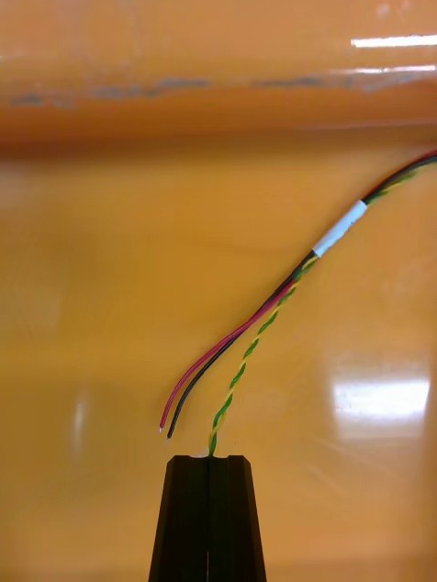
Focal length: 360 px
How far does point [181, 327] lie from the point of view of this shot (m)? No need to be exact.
0.15 meters
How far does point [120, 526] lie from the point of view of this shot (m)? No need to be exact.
0.19 meters
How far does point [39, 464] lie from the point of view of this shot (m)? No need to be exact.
0.17 meters
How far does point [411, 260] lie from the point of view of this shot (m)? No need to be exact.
0.14 meters
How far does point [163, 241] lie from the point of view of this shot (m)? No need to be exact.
0.14 meters
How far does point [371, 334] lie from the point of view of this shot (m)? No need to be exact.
0.15 meters
